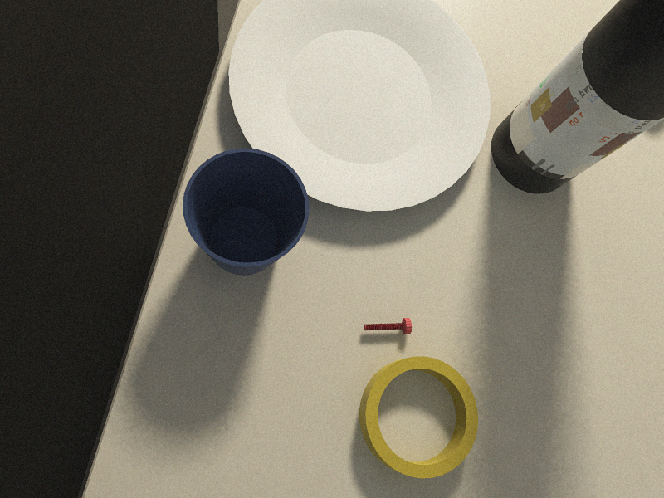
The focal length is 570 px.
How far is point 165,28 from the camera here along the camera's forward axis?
2.771 ft

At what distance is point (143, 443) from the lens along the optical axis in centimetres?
44.8

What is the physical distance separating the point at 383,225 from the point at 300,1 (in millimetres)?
236

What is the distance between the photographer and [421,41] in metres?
0.580

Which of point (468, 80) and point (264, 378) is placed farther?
point (468, 80)

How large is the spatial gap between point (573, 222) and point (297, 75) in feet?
1.013

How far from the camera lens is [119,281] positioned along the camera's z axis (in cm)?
95.5

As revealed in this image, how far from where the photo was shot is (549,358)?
1.722ft

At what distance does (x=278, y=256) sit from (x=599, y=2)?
505mm

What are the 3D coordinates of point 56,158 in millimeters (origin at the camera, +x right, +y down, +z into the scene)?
(-277, -90, 572)

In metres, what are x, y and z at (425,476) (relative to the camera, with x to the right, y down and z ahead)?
(0.075, 0.181, 0.455)

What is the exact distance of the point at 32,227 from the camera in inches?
21.99

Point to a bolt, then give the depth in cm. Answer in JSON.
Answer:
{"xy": [402, 325], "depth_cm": 49.9}

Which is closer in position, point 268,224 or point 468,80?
point 268,224

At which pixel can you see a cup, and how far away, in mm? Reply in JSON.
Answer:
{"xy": [246, 209], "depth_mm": 508}

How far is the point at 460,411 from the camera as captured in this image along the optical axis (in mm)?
487

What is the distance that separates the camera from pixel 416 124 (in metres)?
0.560

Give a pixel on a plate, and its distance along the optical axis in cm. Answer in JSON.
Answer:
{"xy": [361, 97], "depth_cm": 55.7}

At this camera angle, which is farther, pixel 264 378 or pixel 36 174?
pixel 36 174

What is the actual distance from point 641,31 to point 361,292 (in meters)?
0.287
